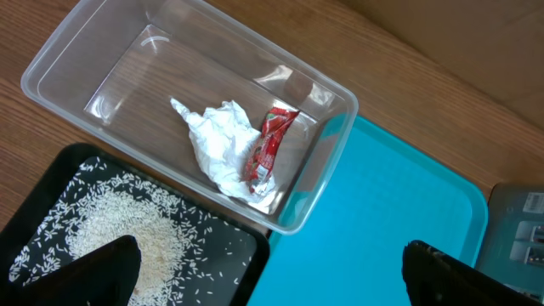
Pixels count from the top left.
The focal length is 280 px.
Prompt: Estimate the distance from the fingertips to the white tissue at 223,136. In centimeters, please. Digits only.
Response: 26.4

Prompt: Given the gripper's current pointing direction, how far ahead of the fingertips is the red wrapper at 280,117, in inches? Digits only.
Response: 12.0

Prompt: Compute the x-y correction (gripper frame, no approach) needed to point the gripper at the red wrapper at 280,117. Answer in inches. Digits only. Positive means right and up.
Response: (+0.4, -2.1)

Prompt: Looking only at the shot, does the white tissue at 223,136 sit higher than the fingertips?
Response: yes

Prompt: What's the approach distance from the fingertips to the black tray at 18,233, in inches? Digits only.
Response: 6.7

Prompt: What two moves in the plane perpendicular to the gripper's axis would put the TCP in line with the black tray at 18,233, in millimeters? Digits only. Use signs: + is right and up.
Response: (-294, -149)

